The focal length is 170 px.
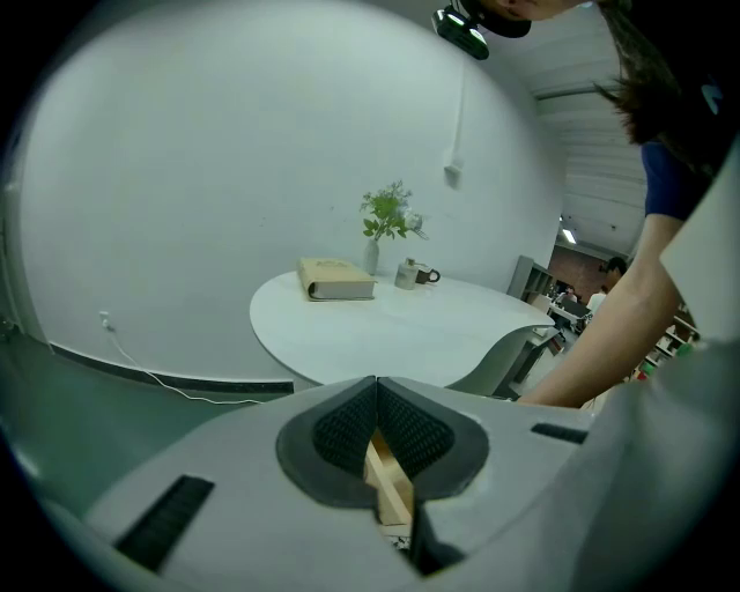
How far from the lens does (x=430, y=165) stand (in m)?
0.673

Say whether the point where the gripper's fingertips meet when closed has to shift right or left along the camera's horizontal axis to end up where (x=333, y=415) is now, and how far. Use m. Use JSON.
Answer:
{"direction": "left", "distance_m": 0.024}

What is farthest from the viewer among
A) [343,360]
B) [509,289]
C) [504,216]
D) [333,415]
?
[509,289]

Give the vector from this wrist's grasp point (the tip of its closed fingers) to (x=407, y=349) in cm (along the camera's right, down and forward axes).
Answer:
(4.8, 3.4, 15.3)

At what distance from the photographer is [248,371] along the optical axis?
73.7 cm

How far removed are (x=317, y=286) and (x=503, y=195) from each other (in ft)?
4.216

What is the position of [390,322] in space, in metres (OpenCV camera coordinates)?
(0.036, 0.056, 0.337)

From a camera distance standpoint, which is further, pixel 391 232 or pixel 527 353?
pixel 527 353

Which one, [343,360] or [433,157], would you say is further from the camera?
[433,157]

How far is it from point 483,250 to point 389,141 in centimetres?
85.1

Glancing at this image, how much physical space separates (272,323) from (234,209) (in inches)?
20.66

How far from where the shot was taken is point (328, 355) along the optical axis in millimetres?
219

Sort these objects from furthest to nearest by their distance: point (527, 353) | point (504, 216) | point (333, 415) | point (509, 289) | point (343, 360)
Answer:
1. point (509, 289)
2. point (527, 353)
3. point (504, 216)
4. point (343, 360)
5. point (333, 415)

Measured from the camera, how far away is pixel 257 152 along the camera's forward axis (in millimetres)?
437

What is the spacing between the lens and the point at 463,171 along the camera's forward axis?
73.7 cm

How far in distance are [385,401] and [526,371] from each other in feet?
7.727

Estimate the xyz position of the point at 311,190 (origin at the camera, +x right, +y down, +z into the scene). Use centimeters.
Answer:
(-21.7, -37.5, 55.9)

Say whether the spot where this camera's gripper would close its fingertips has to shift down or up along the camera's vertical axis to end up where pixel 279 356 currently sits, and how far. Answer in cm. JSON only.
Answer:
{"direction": "down", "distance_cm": 2.5}

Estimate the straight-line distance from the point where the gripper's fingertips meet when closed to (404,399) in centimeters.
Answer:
3.3

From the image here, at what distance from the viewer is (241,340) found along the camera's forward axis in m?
0.670

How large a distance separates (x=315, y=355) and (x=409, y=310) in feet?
0.850

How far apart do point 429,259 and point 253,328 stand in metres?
0.827

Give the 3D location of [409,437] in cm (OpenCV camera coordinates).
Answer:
(1.9, 7.1, 7.0)

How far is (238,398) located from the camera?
75.0cm

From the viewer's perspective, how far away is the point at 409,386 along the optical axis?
0.296 ft

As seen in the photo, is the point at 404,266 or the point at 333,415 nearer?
the point at 333,415

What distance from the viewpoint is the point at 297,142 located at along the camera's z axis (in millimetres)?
472
